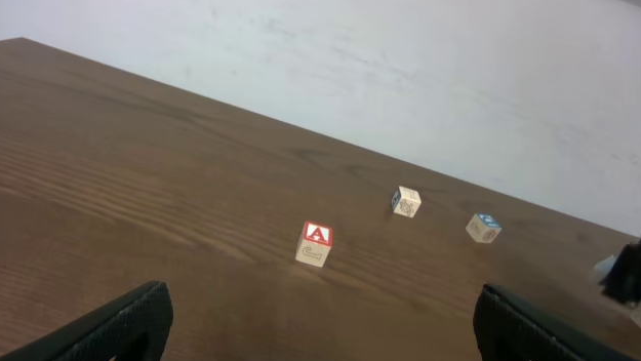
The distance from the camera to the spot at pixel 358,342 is 28.2 centimetres.
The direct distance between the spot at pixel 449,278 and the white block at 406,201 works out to 11.5 centimetres.
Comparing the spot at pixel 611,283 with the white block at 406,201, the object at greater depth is the white block at 406,201.
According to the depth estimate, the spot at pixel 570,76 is 57.4 centimetres from the camera.
